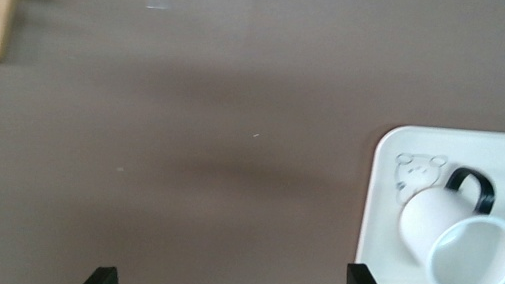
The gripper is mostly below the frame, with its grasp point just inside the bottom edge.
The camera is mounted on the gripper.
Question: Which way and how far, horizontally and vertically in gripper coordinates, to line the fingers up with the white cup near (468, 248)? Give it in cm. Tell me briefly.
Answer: Move 24.9 centimeters right and 10.0 centimeters down.

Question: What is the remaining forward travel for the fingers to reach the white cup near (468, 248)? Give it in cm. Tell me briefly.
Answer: Roughly 26.8 centimeters ahead of the tips.

